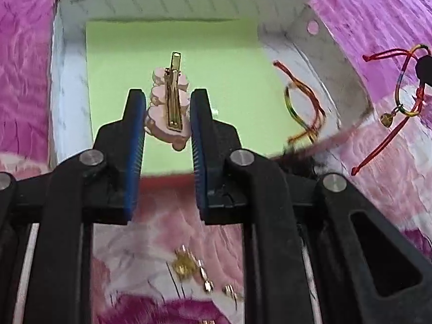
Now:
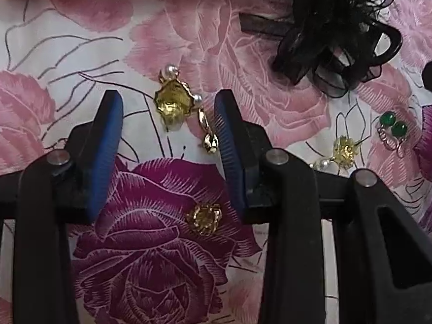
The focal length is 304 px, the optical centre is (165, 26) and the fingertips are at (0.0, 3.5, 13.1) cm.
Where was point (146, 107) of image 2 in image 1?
[168, 270]
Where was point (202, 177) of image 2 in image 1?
[203, 307]
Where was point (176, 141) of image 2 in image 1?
[187, 288]
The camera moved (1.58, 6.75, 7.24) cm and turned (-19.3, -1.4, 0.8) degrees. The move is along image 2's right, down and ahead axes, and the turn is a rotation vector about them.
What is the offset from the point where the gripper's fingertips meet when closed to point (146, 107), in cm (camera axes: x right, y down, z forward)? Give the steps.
Match in image 1: (168, 270)
Lens distortion: large, but it mostly cancels out here
Without the rotation = (168, 270) rotated by (19.3, 1.4, -0.8) degrees = (177, 133)
Parallax in x = 177 - 146 = 31 px
Pixels from centre = 177 - 165 = 12 px
Depth = (focal length × move right - pixels from centre × move ahead) / parallax = (304 × 1.58 - 12 × 7.24) / 31 = (480.32 - 86.88) / 31 = 393.44 / 31 = 12.7 cm
Right of the camera = (x - centre x) × depth / focal length = (146 - 165) × 12.7 / 304 = -0.8 cm
Down from the camera = (y - centre y) × depth / focal length = (107 - 26) × 12.7 / 304 = 3.4 cm
From the fingertips = (right, down, depth) - fingertips = (-0.8, 3.4, 12.7) - (0.0, 3.5, 13.1) = (-0.8, -0.1, -0.4) cm
Would the fingertips close on that exact spot? yes
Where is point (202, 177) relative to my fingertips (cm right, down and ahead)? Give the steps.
Match in image 1: (203, 307)
Lens distortion: too large to triangulate
Estimated depth ≈ 11.5 cm
Right of the camera ≈ 1.5 cm
Down from the camera ≈ 6.3 cm
From the fingertips = (right, down, depth) - fingertips = (1.5, 6.3, 11.5) - (0.0, 3.5, 13.1) = (1.5, 2.8, -1.6) cm
Would the fingertips close on that exact spot? no
